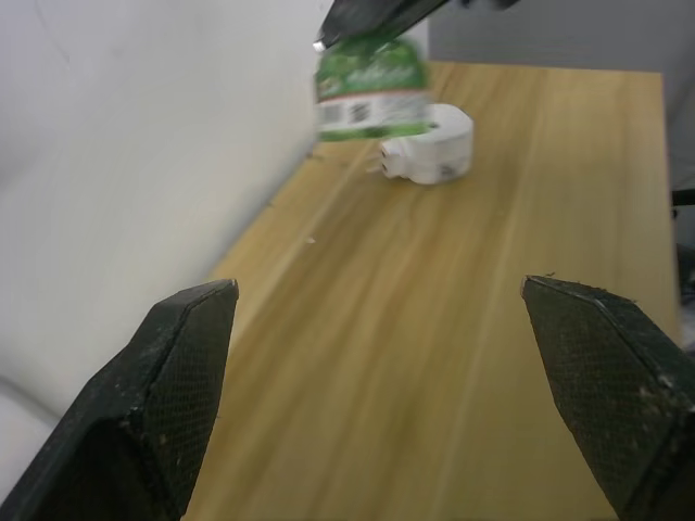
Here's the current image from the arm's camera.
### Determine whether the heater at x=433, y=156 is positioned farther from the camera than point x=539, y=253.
yes

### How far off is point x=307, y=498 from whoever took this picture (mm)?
Close to 188 millimeters.

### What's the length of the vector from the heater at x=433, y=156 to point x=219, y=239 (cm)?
About 17.3 centimeters.

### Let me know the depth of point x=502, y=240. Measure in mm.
Point x=502, y=240 sits about 283 millimeters away.

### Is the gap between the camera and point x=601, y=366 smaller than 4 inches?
yes

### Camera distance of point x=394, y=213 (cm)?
Looks like 31.7 centimeters.

